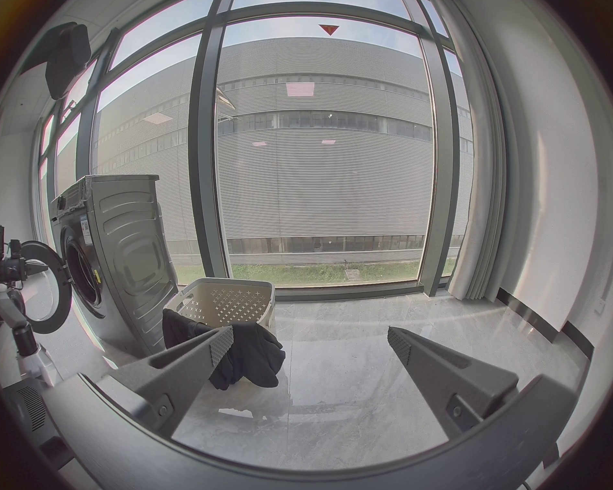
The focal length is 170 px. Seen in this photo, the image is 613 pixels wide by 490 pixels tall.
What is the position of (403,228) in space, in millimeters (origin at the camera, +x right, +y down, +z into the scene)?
(662, -115, 1047)

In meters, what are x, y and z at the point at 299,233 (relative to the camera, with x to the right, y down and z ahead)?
(-0.045, -0.069, 1.036)

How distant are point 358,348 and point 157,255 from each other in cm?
108.8

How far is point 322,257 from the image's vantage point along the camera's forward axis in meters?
1.09

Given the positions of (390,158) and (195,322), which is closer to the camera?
(195,322)

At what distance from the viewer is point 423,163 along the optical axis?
2.977ft

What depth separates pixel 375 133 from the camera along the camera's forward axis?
84.7cm

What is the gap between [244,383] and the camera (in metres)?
0.53

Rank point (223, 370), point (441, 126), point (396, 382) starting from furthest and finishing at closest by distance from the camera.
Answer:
point (441, 126)
point (396, 382)
point (223, 370)

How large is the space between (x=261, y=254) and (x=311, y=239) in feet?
1.12

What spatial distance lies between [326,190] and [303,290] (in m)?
0.68

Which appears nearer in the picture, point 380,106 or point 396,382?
point 396,382

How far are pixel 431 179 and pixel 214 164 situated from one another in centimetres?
141.4

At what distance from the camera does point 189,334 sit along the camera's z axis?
418mm

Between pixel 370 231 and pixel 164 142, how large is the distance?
1.50 m

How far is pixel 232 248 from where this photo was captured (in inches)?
41.40

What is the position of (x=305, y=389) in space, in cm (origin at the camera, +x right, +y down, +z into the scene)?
(-0.5, 56.3, 52.7)

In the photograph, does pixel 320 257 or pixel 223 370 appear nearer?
pixel 223 370

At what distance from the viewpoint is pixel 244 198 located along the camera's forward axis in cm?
95.4

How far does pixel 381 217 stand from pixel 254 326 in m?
0.95

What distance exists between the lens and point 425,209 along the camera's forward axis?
1009 mm

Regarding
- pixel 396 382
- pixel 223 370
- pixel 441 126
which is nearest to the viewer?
pixel 223 370

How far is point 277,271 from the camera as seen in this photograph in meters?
1.11
